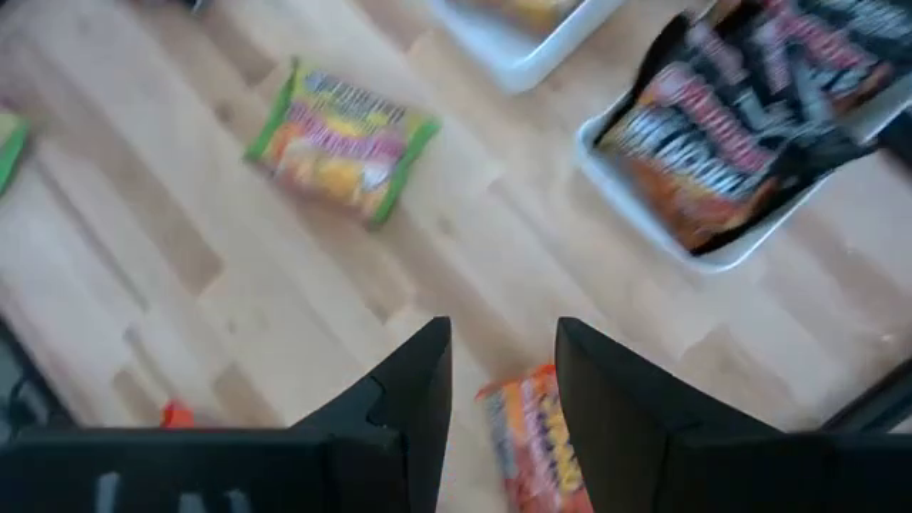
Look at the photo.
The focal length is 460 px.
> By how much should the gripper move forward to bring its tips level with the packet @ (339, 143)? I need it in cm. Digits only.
31.0
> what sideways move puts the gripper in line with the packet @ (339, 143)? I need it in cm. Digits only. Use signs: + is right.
-11.6
